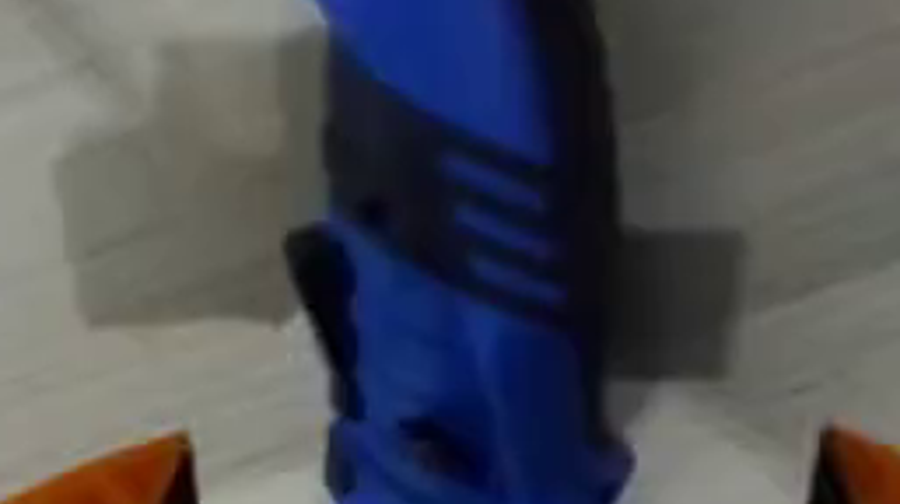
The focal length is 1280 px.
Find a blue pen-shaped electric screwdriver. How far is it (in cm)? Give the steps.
Location: (457, 400)
Endpoints: (330, 372), (603, 357)
Apparent span = √((603 − 330)² + (372 − 357)²) = 273 px
Physical span ≈ 4.6 cm
Depth = focal length × physical span / apparent span = 1280 × 4.6 / 273 = 21.6 cm
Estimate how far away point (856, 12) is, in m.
0.217
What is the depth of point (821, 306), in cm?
24.9
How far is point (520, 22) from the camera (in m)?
0.182
